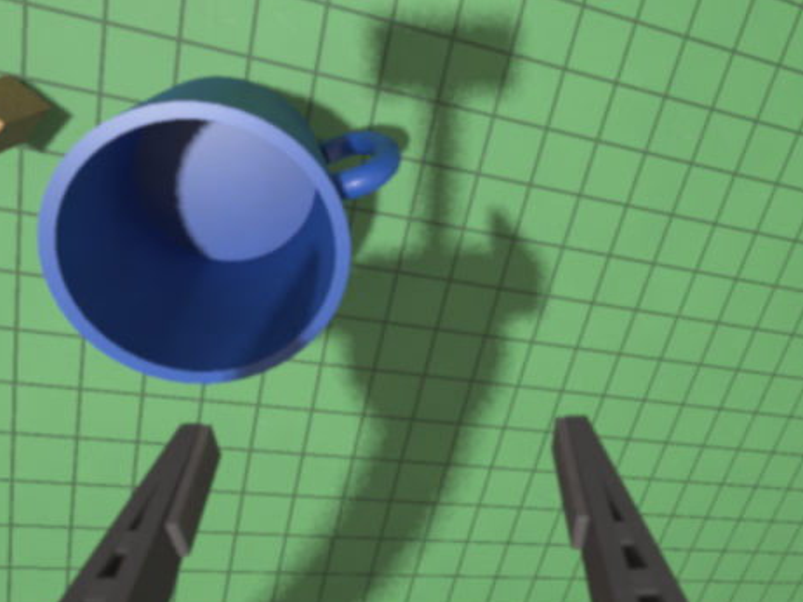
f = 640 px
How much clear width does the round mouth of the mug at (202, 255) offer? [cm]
approximately 8.1 centimetres
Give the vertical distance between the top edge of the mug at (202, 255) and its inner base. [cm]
approximately 10.9 centimetres
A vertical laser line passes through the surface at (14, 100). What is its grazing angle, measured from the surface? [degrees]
approximately 0 deg
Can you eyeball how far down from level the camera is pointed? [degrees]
approximately 65 deg
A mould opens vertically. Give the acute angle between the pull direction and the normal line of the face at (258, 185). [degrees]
approximately 0 deg
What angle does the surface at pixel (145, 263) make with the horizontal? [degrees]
approximately 90 deg
